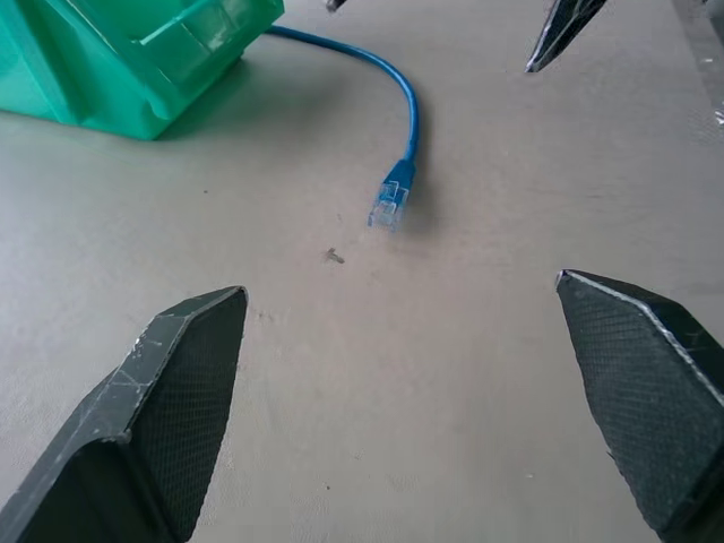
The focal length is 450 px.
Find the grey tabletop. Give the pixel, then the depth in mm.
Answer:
[475,386], 136 mm

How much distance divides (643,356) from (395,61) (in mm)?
255

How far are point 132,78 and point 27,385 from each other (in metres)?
0.131

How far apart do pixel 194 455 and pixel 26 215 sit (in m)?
0.171

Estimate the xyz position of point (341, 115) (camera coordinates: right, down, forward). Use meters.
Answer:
(-0.012, -0.084, 0.238)

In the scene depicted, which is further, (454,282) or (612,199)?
(612,199)

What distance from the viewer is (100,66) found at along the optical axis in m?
0.189

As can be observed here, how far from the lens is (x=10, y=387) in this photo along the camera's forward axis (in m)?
0.136

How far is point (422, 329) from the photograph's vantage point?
15.0 centimetres

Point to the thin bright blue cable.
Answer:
(413, 111)

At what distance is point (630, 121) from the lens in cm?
23.3

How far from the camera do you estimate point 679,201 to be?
0.191m

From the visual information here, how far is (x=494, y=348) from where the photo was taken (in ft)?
0.475

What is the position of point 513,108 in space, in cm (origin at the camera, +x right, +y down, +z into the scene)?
(8.2, -9.1, 24.3)

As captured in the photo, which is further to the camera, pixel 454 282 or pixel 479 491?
pixel 454 282

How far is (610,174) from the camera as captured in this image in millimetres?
204

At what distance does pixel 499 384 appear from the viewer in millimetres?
136

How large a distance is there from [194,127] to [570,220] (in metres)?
0.188
